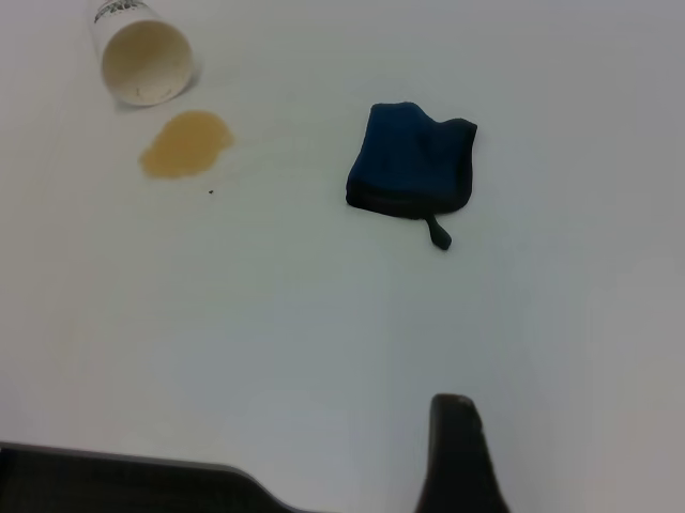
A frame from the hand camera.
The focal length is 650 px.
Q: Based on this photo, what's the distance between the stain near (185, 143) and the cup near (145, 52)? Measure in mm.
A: Approximately 94 mm.
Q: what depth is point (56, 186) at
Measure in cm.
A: Approximately 59.5 cm.
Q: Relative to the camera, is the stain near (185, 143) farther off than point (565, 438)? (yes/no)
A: Yes.
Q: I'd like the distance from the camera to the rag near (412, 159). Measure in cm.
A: Approximately 58.9 cm.
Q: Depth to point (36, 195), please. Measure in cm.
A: Approximately 59.0 cm.
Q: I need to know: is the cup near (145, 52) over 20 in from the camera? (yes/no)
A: Yes.
